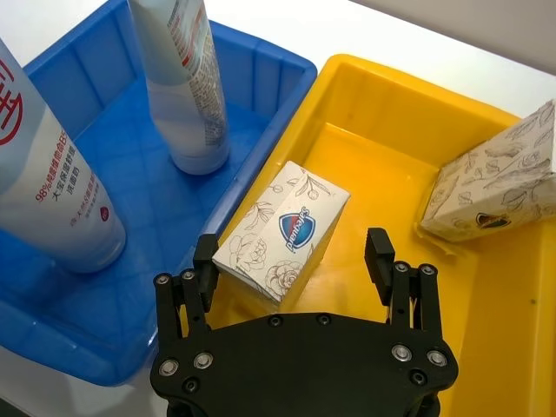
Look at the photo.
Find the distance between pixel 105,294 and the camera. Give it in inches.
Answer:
roughly 8.7 inches
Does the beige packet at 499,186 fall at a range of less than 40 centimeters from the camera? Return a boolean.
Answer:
true
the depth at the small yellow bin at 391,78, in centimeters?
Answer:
roughly 24.9 centimeters
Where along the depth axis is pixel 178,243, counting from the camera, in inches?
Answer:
roughly 9.6 inches
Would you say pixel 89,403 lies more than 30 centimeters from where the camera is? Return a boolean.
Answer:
false
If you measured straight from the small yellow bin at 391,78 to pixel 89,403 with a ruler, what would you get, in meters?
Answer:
roughly 0.292 meters
